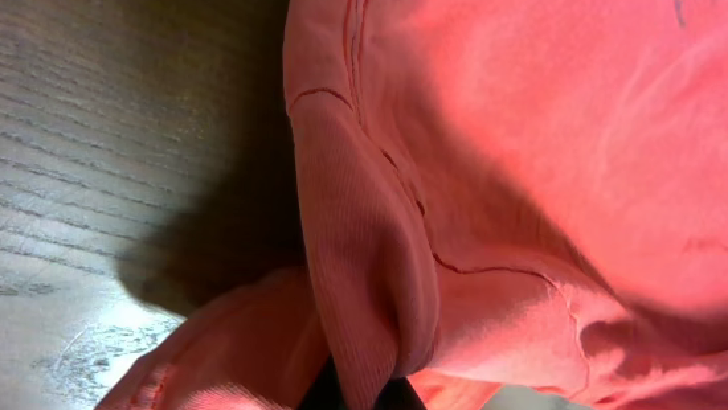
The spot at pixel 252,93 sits 16.2 centimeters from the camera.
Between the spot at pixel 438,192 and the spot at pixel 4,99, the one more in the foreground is the spot at pixel 4,99.
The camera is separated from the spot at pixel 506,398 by 28.0 centimeters.
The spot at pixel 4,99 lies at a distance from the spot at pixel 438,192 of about 16.6 centimeters.
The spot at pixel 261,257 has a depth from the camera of 18.1 centimeters.
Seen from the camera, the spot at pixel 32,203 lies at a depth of 14.2 centimeters.
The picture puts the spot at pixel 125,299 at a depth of 16.3 centimeters.
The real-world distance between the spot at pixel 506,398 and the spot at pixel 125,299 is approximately 23.8 centimeters.
